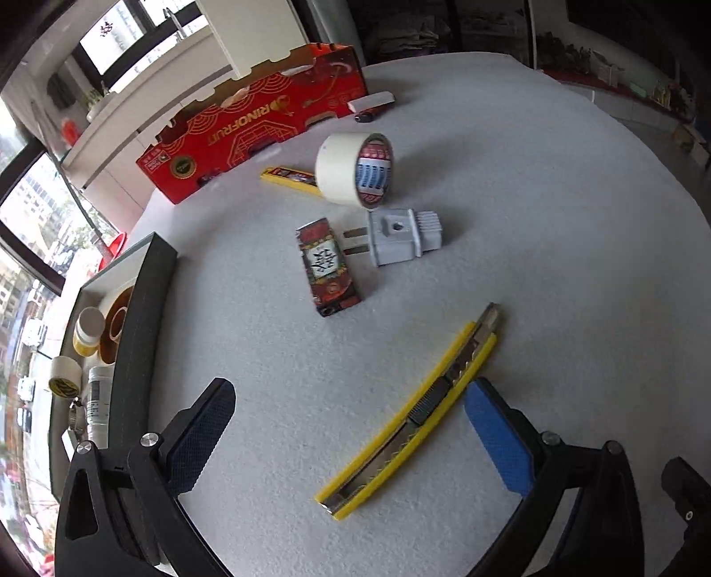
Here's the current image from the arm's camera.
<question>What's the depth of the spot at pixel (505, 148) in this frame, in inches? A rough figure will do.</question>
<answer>7</answer>
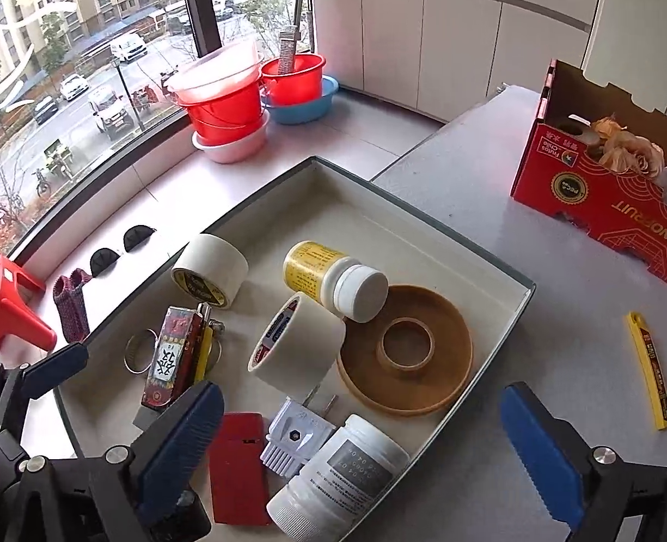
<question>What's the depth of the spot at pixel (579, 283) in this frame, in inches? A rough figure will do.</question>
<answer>9</answer>
